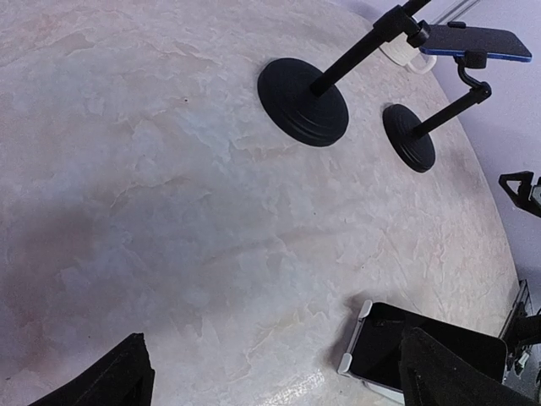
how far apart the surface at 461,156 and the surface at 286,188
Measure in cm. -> 48.3
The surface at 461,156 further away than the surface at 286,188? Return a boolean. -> true
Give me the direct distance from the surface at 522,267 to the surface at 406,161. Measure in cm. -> 56.7
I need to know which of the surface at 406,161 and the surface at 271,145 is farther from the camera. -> surface at 406,161
